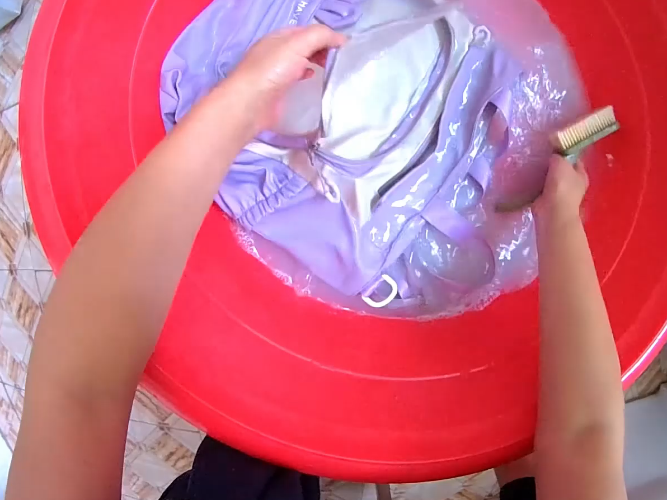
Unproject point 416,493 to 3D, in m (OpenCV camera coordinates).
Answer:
(0.174, 0.489, 0.554)

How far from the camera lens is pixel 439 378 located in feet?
1.121

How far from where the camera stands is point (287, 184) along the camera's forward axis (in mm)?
351

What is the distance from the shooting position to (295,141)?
1.033 feet

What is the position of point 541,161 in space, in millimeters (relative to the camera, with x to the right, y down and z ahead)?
(281, -127, 396)

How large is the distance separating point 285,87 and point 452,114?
21.6 cm

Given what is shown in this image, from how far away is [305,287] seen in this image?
419 millimetres

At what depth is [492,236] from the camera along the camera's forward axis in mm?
408

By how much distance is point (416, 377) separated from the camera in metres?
0.344

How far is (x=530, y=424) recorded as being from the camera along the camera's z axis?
0.896 ft

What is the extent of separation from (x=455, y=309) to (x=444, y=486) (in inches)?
17.02

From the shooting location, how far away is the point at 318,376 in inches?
12.73

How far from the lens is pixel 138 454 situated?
0.527m

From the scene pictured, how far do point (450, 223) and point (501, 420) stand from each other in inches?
9.20

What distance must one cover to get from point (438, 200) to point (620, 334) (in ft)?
0.901

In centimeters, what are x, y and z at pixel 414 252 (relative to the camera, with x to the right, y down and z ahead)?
(9.9, 0.3, 41.3)
